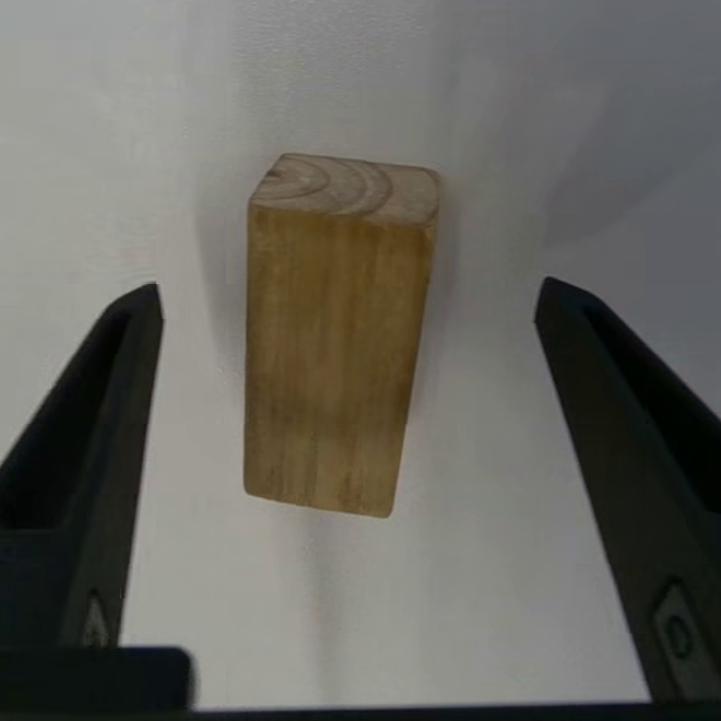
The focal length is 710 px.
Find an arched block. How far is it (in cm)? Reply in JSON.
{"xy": [339, 340], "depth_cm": 11.0}
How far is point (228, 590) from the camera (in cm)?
19.7
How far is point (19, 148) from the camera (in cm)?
14.2
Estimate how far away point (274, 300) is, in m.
0.109
